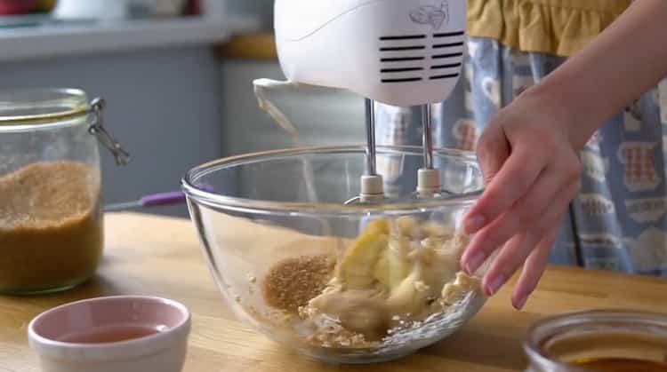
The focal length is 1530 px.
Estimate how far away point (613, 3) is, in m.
1.38
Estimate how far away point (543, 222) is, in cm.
104.4
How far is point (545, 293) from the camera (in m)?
1.22
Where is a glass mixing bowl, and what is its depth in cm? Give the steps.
Location: (340, 248)
Edges: (190, 213), (478, 282)
Span in pixels = √((478 − 190)² + (282 − 213)²) = 296 px
Real span ≈ 20.4 cm
Depth = focal length × real span / span in pixels = 1530 × 20.4 / 296 = 105.4 cm
